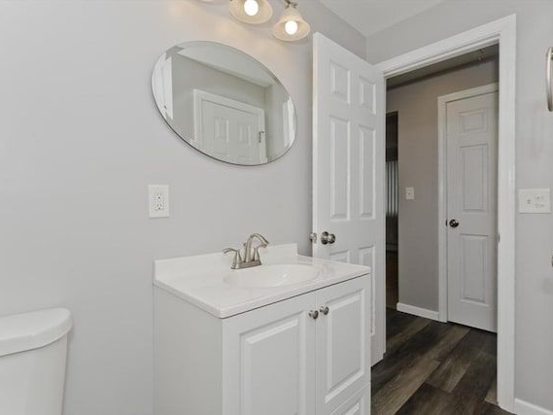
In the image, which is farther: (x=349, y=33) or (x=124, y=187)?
(x=349, y=33)

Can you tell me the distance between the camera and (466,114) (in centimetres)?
264

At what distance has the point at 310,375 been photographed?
1041 mm

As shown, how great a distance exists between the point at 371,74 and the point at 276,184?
1.06 meters

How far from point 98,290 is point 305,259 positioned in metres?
0.91

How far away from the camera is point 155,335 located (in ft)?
3.82

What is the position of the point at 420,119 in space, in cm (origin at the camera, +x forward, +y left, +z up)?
(291, -145, 89)

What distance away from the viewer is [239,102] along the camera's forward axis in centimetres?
147

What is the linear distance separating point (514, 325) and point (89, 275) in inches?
80.4

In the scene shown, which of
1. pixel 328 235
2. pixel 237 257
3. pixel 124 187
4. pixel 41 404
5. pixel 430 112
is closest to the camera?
pixel 41 404

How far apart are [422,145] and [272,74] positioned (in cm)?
199

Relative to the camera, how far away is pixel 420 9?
1926mm

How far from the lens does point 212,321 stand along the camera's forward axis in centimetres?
85

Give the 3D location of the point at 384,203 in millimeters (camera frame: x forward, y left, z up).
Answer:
(2140, -795, 28)

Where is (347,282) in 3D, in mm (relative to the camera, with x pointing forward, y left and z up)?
(1198, -292, -307)

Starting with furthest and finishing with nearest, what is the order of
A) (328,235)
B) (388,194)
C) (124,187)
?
(388,194), (328,235), (124,187)

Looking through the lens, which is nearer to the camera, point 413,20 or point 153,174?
point 153,174

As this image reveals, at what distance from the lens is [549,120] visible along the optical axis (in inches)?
56.5

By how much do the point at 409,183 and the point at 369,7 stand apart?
1.70m

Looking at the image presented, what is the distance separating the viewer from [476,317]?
2571mm

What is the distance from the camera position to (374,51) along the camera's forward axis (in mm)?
2218

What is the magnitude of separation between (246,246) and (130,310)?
52 cm

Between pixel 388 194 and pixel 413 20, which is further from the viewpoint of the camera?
pixel 388 194
